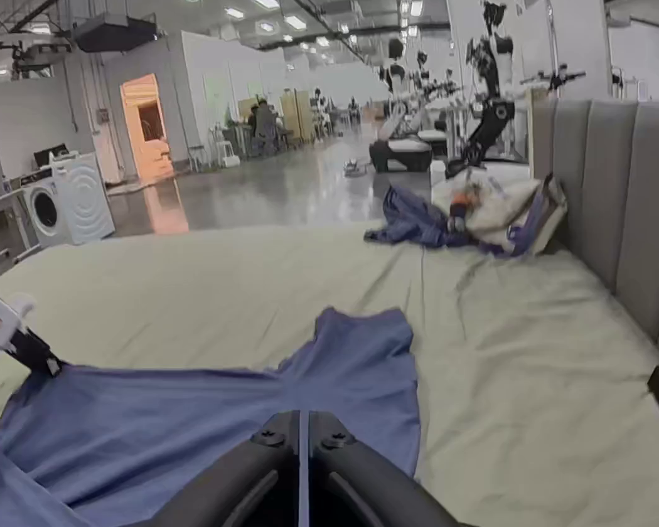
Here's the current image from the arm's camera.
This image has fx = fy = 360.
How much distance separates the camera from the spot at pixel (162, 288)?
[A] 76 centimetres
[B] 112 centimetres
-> A
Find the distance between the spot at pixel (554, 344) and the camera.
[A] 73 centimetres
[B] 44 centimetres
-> B
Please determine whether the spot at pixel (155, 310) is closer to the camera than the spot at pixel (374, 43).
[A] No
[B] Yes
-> B
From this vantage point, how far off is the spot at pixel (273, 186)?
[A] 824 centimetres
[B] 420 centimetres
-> B
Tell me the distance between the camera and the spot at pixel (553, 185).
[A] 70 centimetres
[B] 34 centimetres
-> A
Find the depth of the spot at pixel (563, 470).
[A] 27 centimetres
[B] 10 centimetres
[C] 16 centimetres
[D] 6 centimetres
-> A
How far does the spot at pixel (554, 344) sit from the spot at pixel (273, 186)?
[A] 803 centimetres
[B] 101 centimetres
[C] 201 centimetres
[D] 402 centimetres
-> D
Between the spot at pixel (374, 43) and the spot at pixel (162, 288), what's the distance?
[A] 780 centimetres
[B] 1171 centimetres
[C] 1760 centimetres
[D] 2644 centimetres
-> A
